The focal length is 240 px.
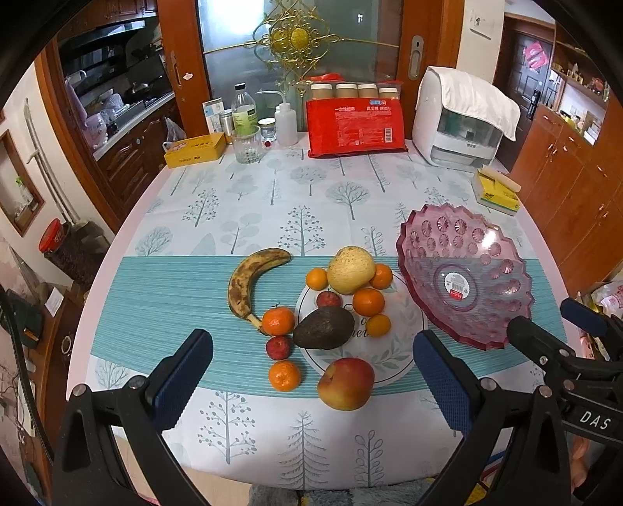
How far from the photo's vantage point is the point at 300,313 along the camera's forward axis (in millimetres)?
355

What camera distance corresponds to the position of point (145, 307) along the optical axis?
1.163 ft

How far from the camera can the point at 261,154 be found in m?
0.61

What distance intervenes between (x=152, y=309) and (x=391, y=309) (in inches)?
16.03

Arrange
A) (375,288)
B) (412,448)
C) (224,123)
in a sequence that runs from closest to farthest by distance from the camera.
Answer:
(412,448)
(375,288)
(224,123)

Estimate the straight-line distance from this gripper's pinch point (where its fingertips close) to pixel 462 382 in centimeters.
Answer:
8.5

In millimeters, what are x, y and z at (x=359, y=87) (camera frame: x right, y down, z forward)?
(134, -477, 510)

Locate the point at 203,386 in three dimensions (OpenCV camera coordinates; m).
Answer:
(-0.153, 0.175, 0.286)

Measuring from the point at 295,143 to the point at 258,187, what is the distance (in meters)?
0.24

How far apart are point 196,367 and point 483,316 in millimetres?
416

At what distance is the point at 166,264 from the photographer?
408 millimetres

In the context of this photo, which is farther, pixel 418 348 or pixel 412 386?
pixel 412 386

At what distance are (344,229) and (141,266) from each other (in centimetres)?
42.2

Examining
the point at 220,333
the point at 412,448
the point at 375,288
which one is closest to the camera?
the point at 412,448

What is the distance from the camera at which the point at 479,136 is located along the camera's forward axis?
1.603 ft

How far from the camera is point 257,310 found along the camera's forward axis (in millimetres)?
356

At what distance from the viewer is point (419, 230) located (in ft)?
1.27

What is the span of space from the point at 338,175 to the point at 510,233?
478mm

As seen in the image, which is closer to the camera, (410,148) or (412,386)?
(412,386)

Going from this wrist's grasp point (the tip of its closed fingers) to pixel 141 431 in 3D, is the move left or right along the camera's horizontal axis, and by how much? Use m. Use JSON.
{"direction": "left", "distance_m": 0.048}

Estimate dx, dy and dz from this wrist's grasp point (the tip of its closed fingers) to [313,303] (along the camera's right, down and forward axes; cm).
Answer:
(0.5, 2.5, 23.3)

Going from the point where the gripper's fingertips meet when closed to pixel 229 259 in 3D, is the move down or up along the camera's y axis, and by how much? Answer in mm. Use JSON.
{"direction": "up", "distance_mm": 43}

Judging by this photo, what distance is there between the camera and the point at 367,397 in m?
0.24

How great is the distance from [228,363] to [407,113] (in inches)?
32.78

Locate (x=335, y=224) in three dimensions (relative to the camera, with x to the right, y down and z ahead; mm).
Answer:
(50, -77, 459)

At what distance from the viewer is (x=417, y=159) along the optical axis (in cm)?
61.8
